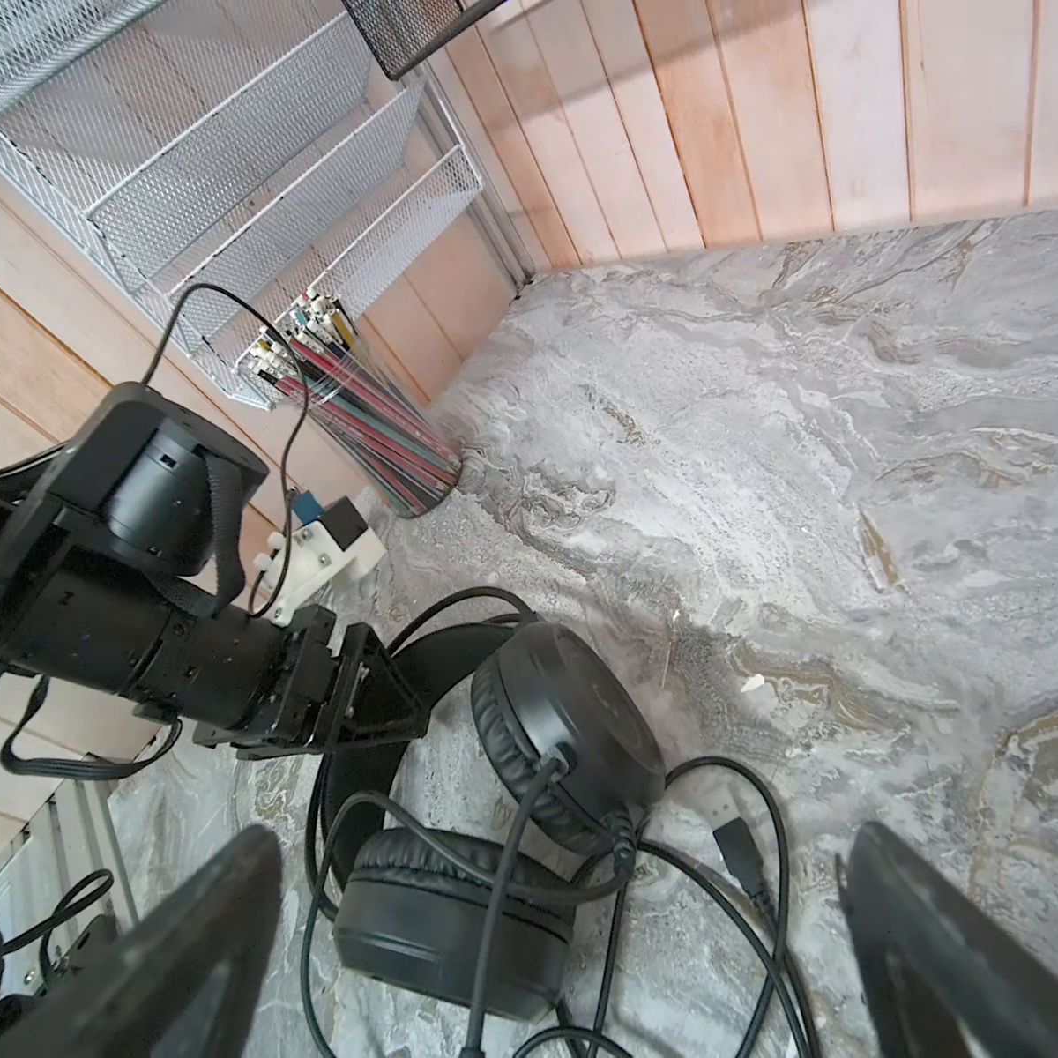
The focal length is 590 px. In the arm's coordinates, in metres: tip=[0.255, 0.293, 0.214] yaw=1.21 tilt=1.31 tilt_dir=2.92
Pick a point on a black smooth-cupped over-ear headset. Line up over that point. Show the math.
Black smooth-cupped over-ear headset: at (569, 723)
Where the gripper would land: (815, 1032)
Offset right in the picture ≈ -0.051 m
Offset up in the picture ≈ 0.085 m
Picture right, in the arm's axes = (cos(yaw), sin(yaw)) = (cos(1.21), sin(1.21)) = (0.353, 0.936)
Picture up, in the arm's axes = (-sin(yaw), cos(yaw)) = (-0.936, 0.353)
Move = offset right × picture right + offset up × picture up = -0.051 × (0.353, 0.936) + 0.085 × (-0.936, 0.353) = (-0.098, -0.018) m
Target = tip + move = (0.255, 0.293) + (-0.098, -0.018) = (0.157, 0.275) m
Length of the move = √((-0.098)² + (-0.018)²) = 0.100 m
Lined up already (within 0.02 m)? 0.100 ≥ 0.02, so no
